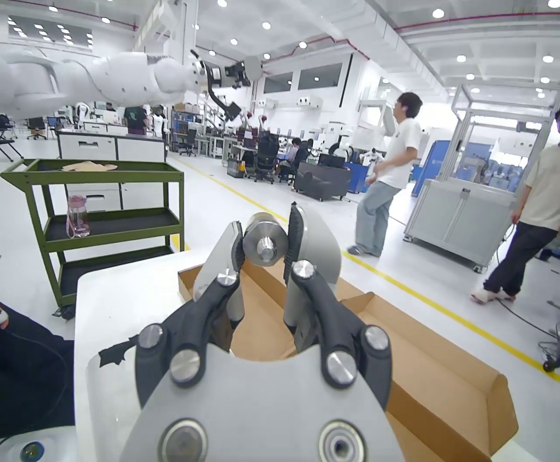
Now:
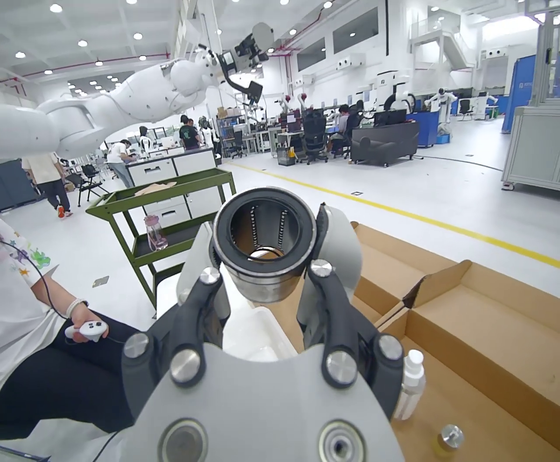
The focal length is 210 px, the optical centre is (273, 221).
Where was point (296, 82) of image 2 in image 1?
[259, 102]
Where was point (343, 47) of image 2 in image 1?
[306, 87]
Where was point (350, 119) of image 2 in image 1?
[299, 152]
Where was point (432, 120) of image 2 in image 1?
[362, 171]
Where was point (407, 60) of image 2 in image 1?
[354, 116]
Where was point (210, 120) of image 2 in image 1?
[165, 108]
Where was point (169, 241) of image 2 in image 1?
[91, 229]
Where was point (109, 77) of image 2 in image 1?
[60, 26]
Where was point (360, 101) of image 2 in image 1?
[311, 140]
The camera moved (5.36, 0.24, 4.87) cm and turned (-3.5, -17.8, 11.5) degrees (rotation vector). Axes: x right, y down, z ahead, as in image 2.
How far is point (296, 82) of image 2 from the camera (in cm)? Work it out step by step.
Same point in image 1: (259, 102)
Lens distortion: small
Without the rotation = (259, 102) rotated by (3.5, 17.8, -11.5) degrees = (299, 82)
Shift in x = 299 − 296 = 3 px, too small to triangulate
Depth ≈ 598.2 cm
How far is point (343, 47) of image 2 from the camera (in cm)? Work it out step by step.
Same point in image 1: (306, 87)
Lens distortion: too large to triangulate
Depth ≈ 531.6 cm
